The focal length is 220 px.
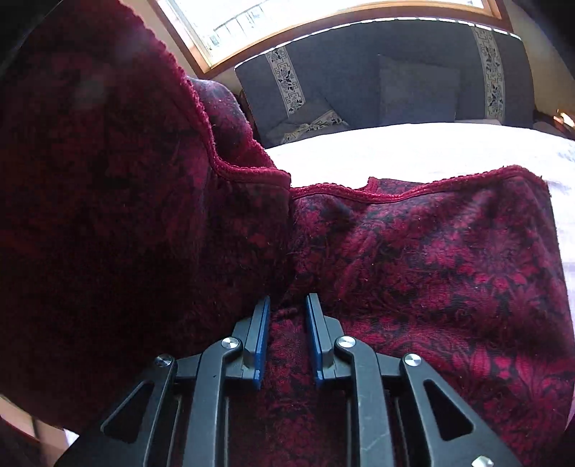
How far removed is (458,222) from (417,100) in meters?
0.87

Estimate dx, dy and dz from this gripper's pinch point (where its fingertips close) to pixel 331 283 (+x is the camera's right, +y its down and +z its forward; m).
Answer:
(0.023, -0.016, -0.014)

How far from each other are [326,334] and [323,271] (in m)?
0.04

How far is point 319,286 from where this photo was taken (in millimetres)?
117

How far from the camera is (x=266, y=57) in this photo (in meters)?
0.83

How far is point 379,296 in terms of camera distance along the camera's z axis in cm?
10.3

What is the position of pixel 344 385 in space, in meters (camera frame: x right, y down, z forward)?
(0.021, 0.050, 0.066)

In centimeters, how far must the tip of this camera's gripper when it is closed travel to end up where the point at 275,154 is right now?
29.4

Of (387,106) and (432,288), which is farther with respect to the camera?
(387,106)

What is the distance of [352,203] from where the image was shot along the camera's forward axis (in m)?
0.12

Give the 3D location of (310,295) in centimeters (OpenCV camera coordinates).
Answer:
(1.2, 2.7, 11.3)

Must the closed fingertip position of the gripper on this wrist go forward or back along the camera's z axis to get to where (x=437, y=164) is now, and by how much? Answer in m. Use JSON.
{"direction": "forward", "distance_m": 0.062}

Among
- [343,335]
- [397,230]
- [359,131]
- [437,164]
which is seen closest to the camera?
[343,335]

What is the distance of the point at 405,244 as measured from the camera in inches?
4.03

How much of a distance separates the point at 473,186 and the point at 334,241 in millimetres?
94

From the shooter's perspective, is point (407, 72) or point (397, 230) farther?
point (407, 72)

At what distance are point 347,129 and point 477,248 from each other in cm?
94.6

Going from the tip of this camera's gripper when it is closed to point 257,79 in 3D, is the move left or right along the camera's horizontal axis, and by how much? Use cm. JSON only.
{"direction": "left", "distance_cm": 15.7}

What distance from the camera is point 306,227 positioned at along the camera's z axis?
0.12 m

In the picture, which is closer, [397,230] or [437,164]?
[397,230]

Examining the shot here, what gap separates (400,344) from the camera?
0.277 ft

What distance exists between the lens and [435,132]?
22.9cm

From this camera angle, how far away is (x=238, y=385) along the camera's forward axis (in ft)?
0.21

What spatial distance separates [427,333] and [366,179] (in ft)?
0.59

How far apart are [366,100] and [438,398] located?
3.494 ft

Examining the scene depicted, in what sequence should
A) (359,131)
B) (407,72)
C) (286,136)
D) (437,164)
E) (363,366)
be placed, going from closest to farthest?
(363,366), (437,164), (359,131), (407,72), (286,136)

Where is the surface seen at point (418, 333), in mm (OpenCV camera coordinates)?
(62, 42, 85)
